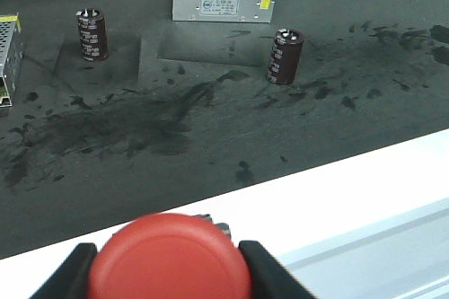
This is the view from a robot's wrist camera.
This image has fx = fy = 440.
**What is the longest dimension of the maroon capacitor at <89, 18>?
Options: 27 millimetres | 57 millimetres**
57 millimetres

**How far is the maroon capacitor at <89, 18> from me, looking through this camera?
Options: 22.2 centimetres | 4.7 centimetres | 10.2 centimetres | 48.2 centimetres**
48.2 centimetres

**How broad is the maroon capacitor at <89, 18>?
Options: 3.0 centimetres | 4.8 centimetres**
3.0 centimetres

